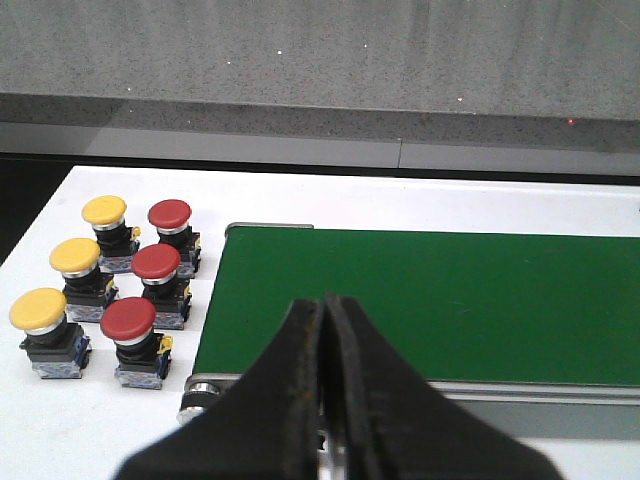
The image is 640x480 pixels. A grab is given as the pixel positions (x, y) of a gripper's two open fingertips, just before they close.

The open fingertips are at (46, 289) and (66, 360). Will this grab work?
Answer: No

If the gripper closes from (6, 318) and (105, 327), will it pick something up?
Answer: Yes

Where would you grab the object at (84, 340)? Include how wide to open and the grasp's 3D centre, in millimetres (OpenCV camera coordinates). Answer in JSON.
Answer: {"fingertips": [[9, 352], [89, 311]], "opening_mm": 60, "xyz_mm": [-209, 88, 382]}

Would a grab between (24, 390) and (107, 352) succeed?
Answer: No

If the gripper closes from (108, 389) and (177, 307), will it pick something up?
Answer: Yes

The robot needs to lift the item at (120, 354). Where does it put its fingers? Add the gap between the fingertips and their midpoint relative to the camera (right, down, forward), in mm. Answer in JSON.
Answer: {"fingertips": [[99, 381], [169, 306]], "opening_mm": 75, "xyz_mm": [-140, 94, 376]}

